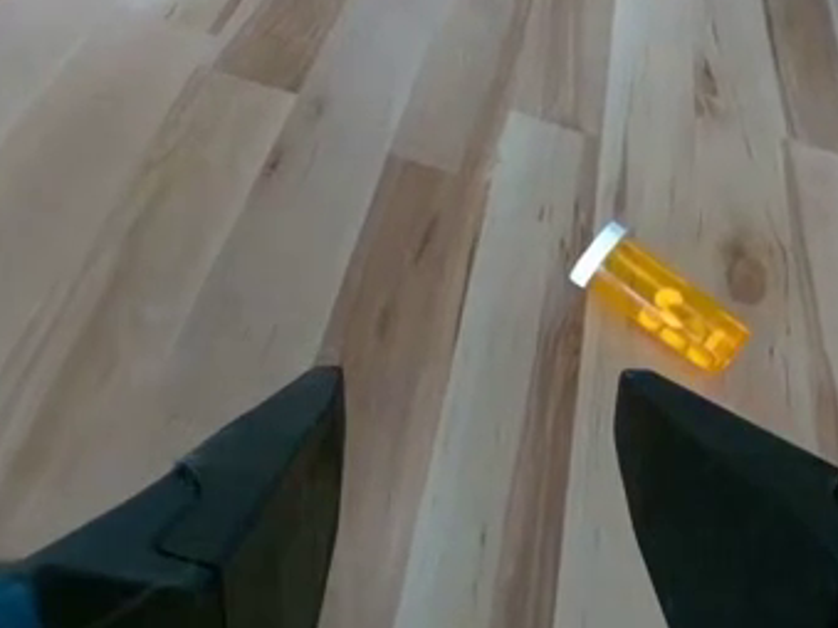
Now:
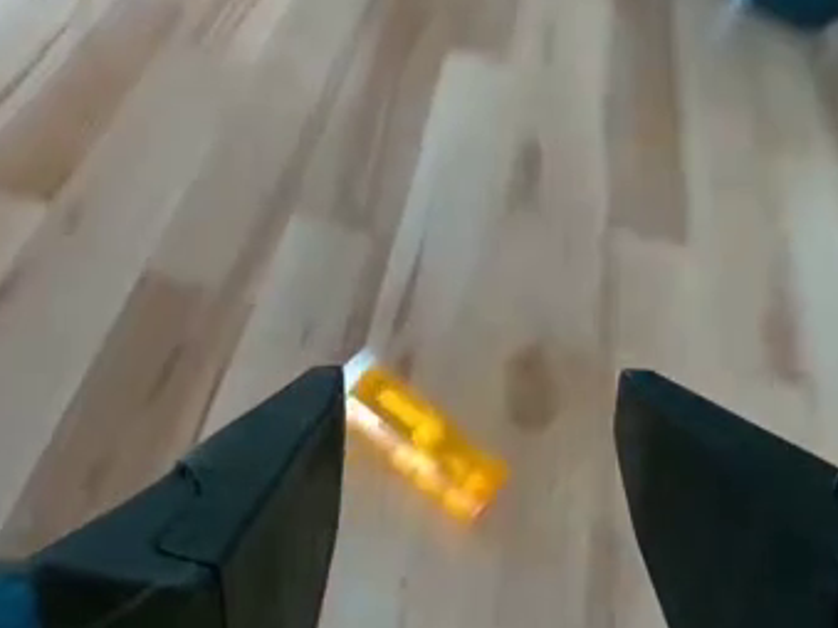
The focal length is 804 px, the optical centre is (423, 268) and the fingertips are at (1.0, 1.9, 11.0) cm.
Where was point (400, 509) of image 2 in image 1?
[647, 362]
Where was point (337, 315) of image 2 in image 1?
[565, 199]
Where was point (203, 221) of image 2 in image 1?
[432, 114]
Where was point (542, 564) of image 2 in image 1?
[776, 415]
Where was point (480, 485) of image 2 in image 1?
[723, 341]
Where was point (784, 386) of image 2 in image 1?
out of view
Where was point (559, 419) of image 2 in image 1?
[768, 297]
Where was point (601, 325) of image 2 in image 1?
[793, 222]
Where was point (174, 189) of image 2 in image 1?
[401, 86]
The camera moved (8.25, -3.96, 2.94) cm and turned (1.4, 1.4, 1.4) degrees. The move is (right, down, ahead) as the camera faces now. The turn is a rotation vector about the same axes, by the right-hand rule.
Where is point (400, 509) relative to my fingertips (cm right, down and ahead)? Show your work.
In image 1: (647, 362)
Lens distortion: small
Corrected for the turn = (647, 362) rotated by (-1.4, -1.4, -1.4) degrees = (629, 376)
Parallax in x = 629 − 400 = 229 px
Pixels from centre = 629 − 423 = 206 px
Depth = (focal length × move right − pixels from centre × move ahead) / parallax = (804 × 8.25 − 206 × 2.94) / 229 = (6633 − 605.64) / 229 = 6027.36 / 229 = 26.3 cm
Right of the camera = (x − centre x) × depth / focal length = (400 − 423) × 26.3 / 804 = -0.8 cm
Down from the camera = (y − centre y) × depth / focal length = (509 − 268) × 26.3 / 804 = 7.9 cm
From the fingertips = (right, down, depth) − fingertips = (-0.8, 7.9, 26.3) − (1.0, 1.9, 11.0) = (-1.8, 6.0, 15.3) cm
Is that point where the fingertips would close? no
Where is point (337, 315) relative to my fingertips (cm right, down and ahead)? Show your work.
In image 1: (565, 199)
Lens distortion: small
Corrected for the turn = (565, 199) rotated by (-1.4, -1.4, -1.4) degrees = (543, 216)
Parallax in x = 543 − 337 = 206 px
Pixels from centre = 543 − 423 = 120 px
Depth = (focal length × move right − pixels from centre × move ahead) / parallax = (804 × 8.25 − 120 × 2.94) / 206 = (6633 − 352.8) / 206 = 6280.2 / 206 = 30.5 cm
Right of the camera = (x − centre x) × depth / focal length = (337 − 423) × 30.5 / 804 = -3.3 cm
Down from the camera = (y − centre y) × depth / focal length = (315 − 268) × 30.5 / 804 = 1.8 cm
From the fingertips = (right, down, depth) − fingertips = (-3.3, 1.8, 30.5) − (1.0, 1.9, 11.0) = (-4.3, -0.1, 19.5) cm
Is that point where the fingertips would close? no
